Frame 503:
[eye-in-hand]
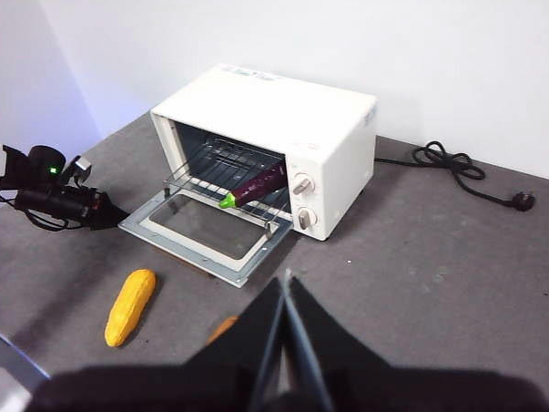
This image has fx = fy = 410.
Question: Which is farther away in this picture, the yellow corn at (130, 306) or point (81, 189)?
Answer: Point (81, 189)

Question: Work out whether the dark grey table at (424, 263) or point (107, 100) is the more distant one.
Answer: Point (107, 100)

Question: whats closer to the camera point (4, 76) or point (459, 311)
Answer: Point (459, 311)

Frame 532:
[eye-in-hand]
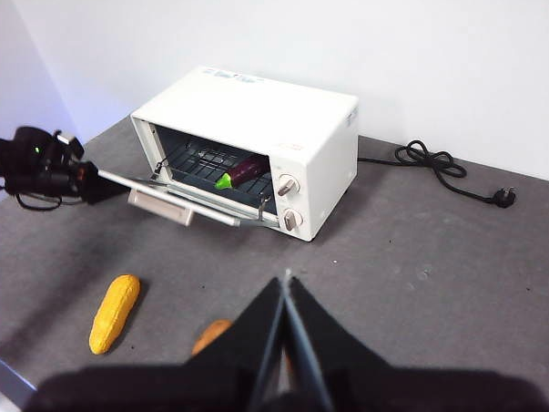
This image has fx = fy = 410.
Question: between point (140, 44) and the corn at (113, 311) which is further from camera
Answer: Point (140, 44)

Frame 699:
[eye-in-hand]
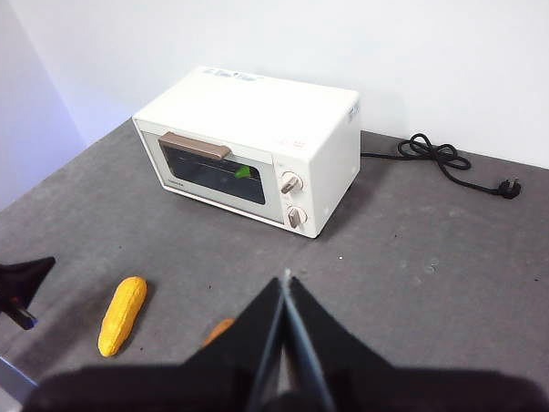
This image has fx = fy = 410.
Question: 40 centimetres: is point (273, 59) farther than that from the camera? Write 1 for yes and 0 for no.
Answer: 1

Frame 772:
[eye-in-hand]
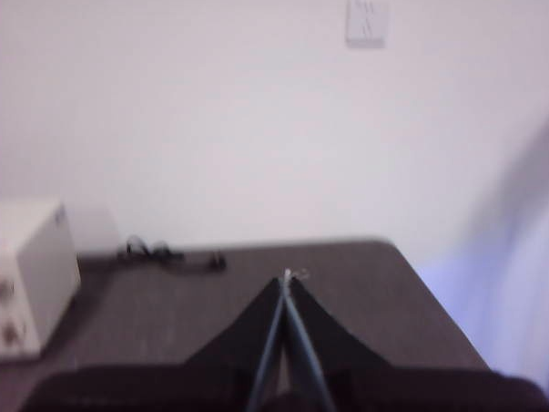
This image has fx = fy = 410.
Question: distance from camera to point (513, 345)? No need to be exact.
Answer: Roughly 126 centimetres

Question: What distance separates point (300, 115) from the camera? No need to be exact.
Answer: Roughly 92 centimetres

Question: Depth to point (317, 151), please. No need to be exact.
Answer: Roughly 96 centimetres

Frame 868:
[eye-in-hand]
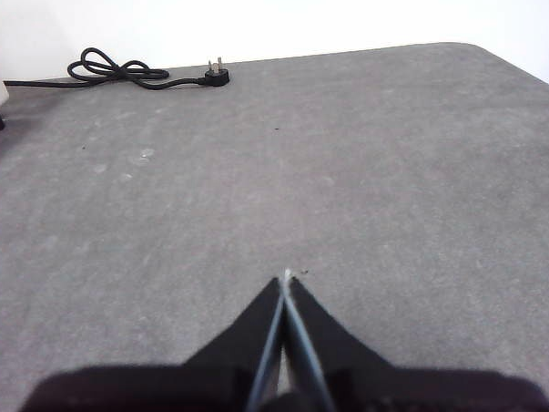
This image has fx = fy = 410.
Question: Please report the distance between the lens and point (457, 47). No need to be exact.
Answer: Roughly 70 centimetres

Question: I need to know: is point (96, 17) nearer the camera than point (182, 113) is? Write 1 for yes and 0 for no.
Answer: 0

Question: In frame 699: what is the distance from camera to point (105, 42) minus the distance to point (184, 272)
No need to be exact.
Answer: Roughly 46 centimetres

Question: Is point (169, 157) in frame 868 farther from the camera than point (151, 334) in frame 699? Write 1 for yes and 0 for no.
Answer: 0

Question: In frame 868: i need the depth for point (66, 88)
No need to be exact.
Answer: Roughly 66 centimetres

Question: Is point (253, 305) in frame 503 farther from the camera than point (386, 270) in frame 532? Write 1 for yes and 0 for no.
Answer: 0

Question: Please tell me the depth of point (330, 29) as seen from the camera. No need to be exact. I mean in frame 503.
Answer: Roughly 84 centimetres

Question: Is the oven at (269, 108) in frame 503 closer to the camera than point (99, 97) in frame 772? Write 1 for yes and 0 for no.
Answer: 1

